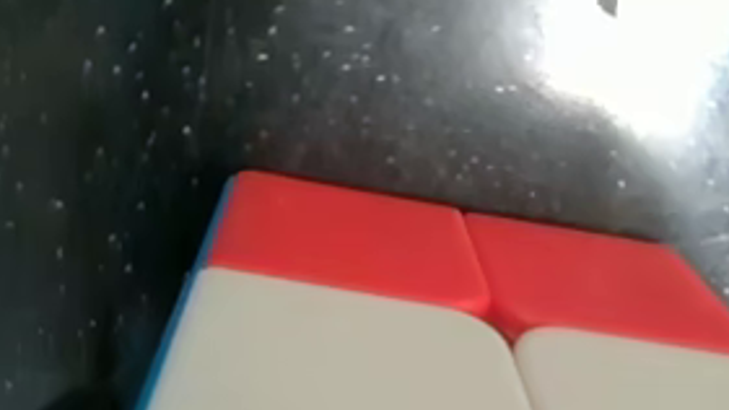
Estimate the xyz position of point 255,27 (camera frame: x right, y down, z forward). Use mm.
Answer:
(-12, -19, 89)

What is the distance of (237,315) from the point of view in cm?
6.8

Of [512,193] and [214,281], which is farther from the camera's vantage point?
[512,193]

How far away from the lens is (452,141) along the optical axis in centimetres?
9.3

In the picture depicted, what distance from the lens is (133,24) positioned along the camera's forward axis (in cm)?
8.8

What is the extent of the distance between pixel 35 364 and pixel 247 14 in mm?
48

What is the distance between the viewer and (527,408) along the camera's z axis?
6.4cm

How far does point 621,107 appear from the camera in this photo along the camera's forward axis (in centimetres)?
9.2

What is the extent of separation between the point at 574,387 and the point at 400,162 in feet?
0.114

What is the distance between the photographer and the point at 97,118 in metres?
0.091

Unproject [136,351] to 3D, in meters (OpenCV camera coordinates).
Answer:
(-0.027, 0.017, 0.100)

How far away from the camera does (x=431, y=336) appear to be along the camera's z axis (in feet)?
0.230

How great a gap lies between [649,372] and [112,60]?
6.1 centimetres

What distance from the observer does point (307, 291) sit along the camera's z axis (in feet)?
0.241

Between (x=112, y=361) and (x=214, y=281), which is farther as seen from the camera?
(x=112, y=361)

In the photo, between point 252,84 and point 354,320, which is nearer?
point 354,320

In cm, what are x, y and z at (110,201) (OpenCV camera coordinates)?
(-2.8, -0.1, 9.4)

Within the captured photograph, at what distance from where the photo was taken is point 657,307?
0.082m

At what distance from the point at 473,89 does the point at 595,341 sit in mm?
31
